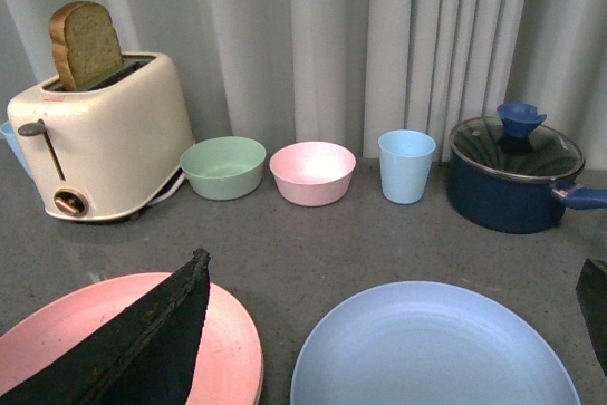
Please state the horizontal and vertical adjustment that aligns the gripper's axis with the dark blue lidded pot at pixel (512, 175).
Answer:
Right 17 centimetres and down 19 centimetres.
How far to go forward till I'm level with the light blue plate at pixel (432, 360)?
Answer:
18 centimetres.
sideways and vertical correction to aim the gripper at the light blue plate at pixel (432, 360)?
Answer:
Right 6 centimetres and down 27 centimetres.
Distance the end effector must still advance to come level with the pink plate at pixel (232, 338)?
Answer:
18 centimetres.
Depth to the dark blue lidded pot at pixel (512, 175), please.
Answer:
51 centimetres.
